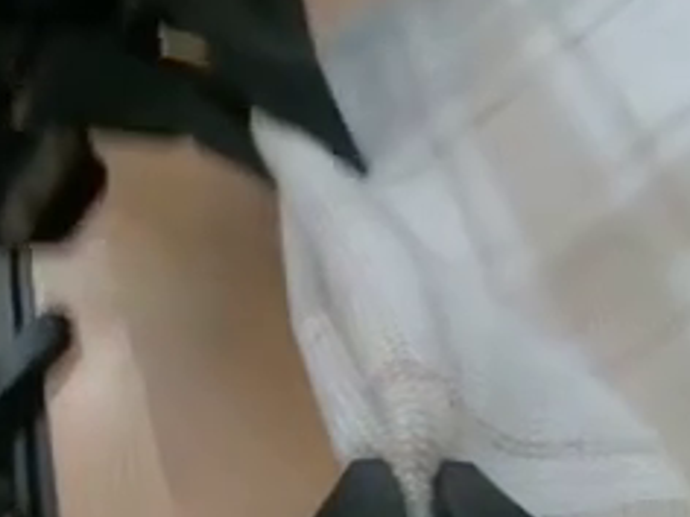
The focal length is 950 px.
depth order the spot at 337,21 vs the spot at 305,138 - farther	spot at 337,21
estimated 3D distance, the spot at 624,448 to the spot at 244,465 (inches)	4.3
the spot at 624,448 range from camera (inches)	6.1
lens-to-spot at 33,235 distance (inches)	11.8
estimated 3D distance, the spot at 109,395 to the spot at 305,138 (inches)	4.7
the spot at 244,465 depth (inches)	9.3
